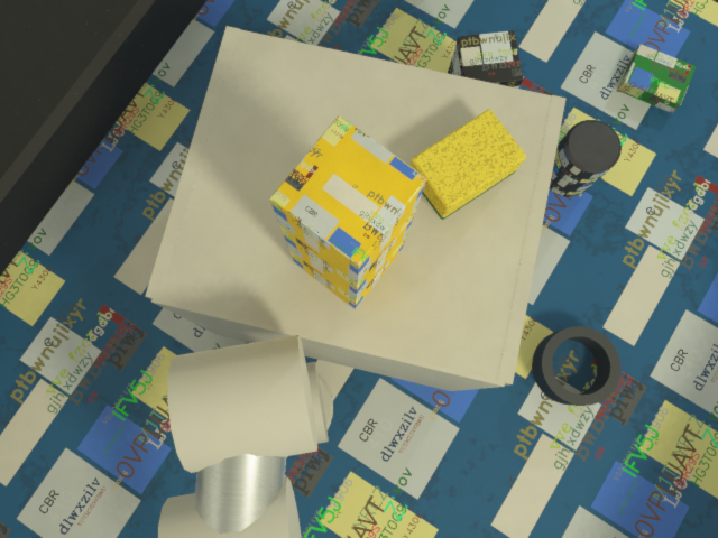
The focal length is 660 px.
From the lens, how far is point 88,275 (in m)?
0.934

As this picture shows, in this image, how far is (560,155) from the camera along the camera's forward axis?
0.889 meters

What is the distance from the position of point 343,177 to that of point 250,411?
7.50 inches

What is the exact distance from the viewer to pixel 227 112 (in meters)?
0.649

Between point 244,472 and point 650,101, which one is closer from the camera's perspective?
point 244,472

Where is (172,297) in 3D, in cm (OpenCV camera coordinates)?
(-17.5, 2.7, 61.2)

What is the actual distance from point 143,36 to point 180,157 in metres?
0.175

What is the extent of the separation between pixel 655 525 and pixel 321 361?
49.1 cm

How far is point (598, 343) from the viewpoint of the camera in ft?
2.887

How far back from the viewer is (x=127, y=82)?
94.9 cm

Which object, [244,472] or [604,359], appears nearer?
[244,472]

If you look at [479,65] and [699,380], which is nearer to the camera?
[479,65]

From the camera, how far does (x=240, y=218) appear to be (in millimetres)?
628

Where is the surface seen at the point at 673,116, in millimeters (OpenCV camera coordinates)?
(468, -228, 996)

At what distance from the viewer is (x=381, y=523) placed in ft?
2.871

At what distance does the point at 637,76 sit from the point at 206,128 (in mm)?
665

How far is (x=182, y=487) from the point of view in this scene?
34.62 inches
